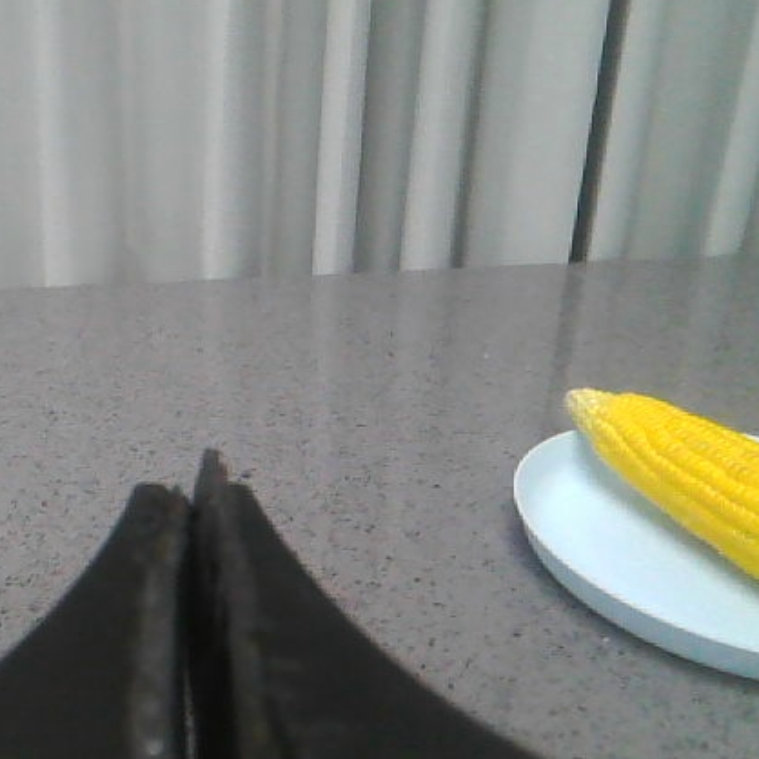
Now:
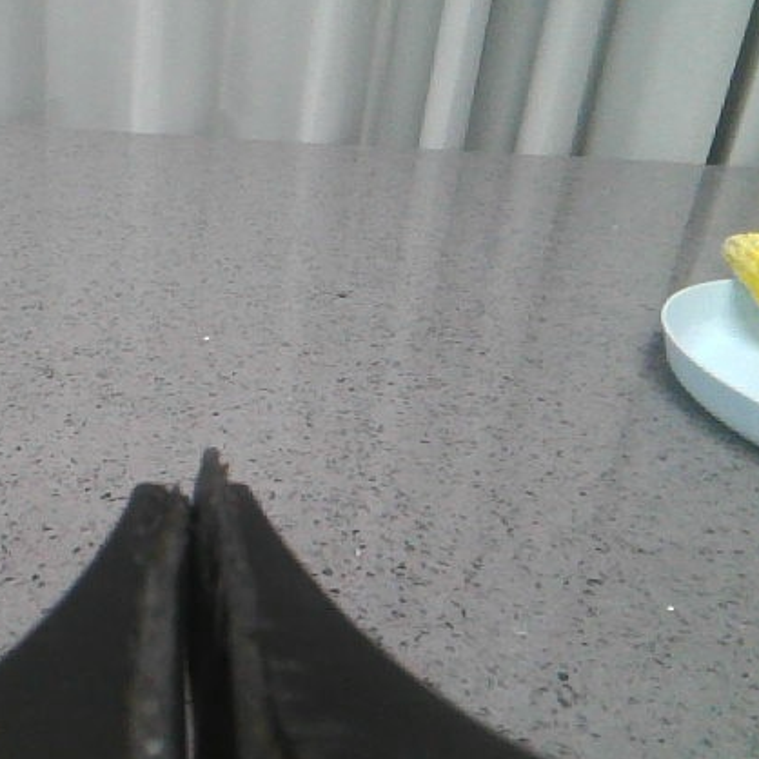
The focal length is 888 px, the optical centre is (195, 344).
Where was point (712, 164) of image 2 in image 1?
[574, 261]
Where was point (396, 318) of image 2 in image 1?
[294, 497]
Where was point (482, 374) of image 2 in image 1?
[368, 556]
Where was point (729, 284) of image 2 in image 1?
[573, 434]
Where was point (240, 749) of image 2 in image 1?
on the gripper
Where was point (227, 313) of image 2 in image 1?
hidden
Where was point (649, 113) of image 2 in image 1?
[513, 222]
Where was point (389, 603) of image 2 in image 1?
out of view
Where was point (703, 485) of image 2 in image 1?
[551, 660]
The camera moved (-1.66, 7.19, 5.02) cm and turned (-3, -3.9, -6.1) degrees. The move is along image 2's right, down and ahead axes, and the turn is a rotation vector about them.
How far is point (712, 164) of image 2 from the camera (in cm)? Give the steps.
In image 1: (574, 261)
Lens distortion: small
Without the rotation = (574, 261) rotated by (3, 3.9, 6.1) degrees = (659, 256)
Shift in y = 256 − 164 = 92 px
Pixels from centre = 256 − 344 = -88 px
Depth = (focal length × move down − pixels from centre × move ahead) ÷ shift = (888 × 7.19 − (-88) × 5.02) ÷ 92 = (6384.72 − (-441.76)) ÷ 92 = 6826.48 ÷ 92 = 74.2 cm
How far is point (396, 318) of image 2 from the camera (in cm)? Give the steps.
In image 1: (294, 497)
Lens distortion: small
Without the rotation = (294, 497) rotated by (3, 3.9, 6.1) degrees = (340, 464)
Shift in y = 464 − 318 = 146 px
Pixels from centre = 464 − 344 = 120 px
Depth = (focal length × move down − pixels from centre × move ahead) ÷ shift = (888 × 7.19 − 120 × 5.02) ÷ 146 = (6384.72 − 602.4) ÷ 146 = 5782.32 ÷ 146 = 39.6 cm
